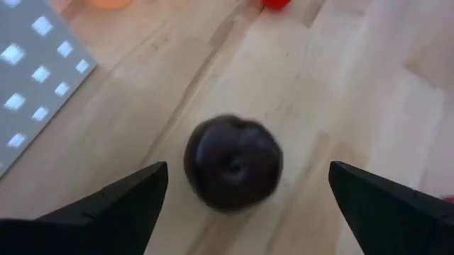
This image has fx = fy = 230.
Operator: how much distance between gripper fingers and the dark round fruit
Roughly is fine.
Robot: 1 centimetre.
